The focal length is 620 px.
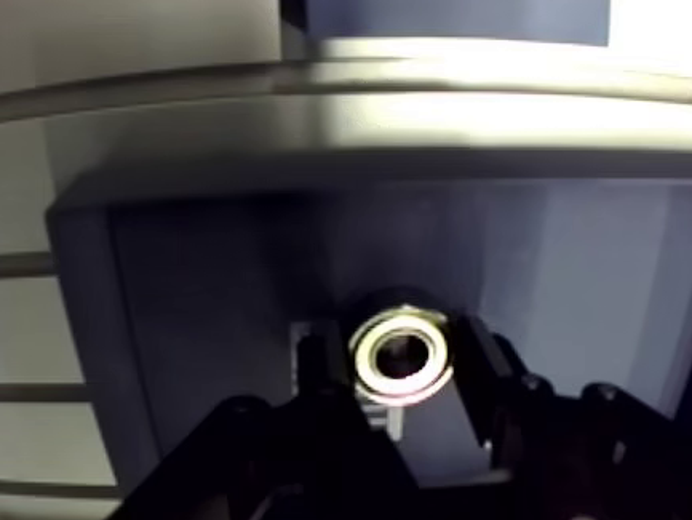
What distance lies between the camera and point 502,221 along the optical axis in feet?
0.572

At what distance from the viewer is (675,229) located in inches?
7.12

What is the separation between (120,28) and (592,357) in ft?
0.589

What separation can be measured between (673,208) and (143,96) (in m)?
0.165

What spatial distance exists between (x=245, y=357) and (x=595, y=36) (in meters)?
0.135

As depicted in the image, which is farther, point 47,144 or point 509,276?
point 509,276

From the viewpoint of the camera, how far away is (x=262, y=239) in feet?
0.554

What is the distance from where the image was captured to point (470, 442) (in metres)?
0.209

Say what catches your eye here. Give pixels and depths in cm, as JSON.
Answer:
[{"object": "dark blue tray", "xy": [579, 279], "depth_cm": 18.5}, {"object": "bearing", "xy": [365, 357], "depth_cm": 17.5}]

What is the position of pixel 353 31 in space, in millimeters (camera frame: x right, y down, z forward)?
(2, -50, 129)

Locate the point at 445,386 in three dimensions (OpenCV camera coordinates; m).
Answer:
(0.033, 0.041, 0.197)

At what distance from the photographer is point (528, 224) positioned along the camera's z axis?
17.5cm

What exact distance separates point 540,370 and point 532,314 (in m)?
0.023

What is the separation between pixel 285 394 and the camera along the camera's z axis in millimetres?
192

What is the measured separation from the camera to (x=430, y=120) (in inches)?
6.52

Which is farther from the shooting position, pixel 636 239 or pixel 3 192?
pixel 636 239

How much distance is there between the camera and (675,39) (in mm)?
160
